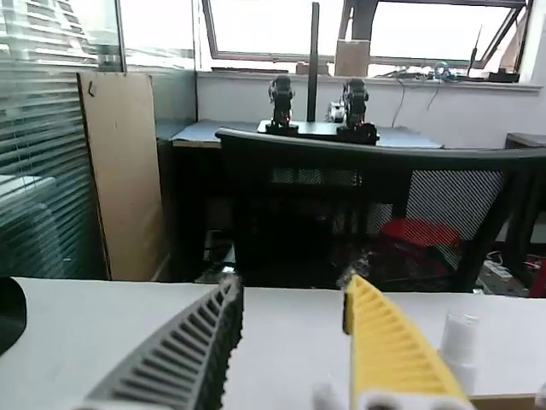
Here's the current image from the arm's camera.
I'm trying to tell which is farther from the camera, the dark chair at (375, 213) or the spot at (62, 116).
The spot at (62, 116)
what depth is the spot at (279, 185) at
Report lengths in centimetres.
Approximately 63.9 cm
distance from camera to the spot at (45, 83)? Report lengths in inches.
Approximately 34.9 in
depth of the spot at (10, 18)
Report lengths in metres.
Approximately 0.776 m
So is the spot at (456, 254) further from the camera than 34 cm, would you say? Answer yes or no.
Yes
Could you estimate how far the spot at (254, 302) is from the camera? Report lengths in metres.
Approximately 0.514 m
